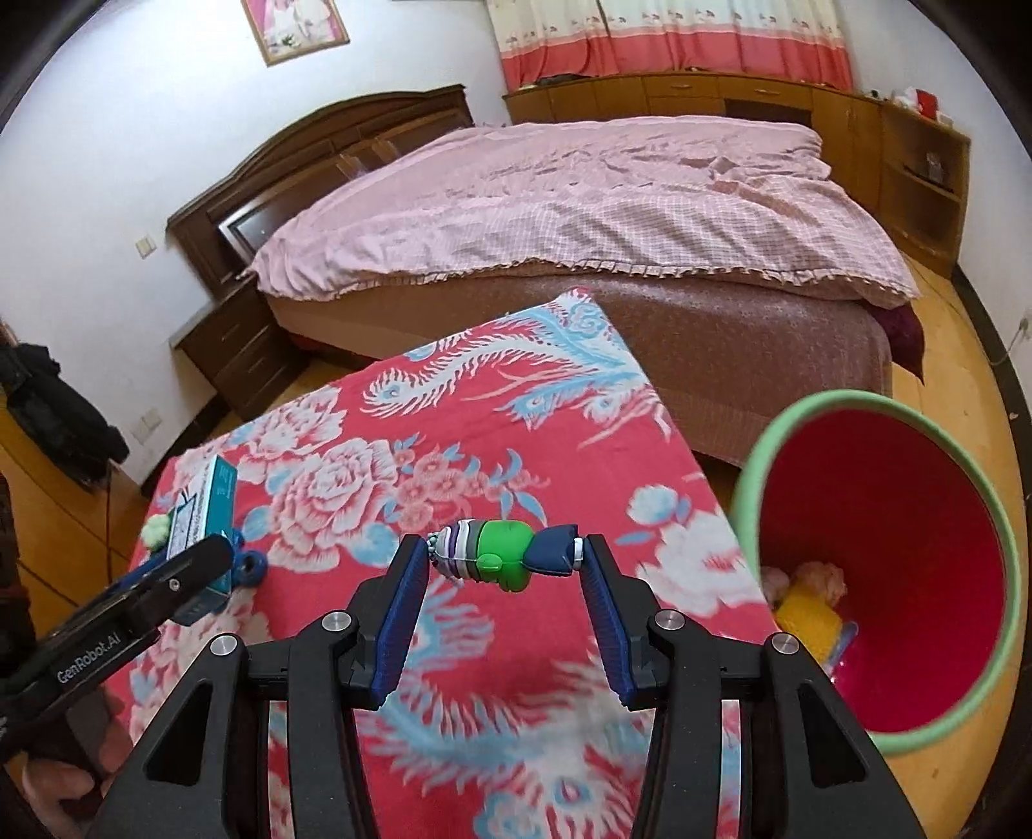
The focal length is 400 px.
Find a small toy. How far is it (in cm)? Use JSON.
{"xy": [471, 548], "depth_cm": 10.9}
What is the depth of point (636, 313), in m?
0.537
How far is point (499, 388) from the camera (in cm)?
28.2
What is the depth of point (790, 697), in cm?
4.6
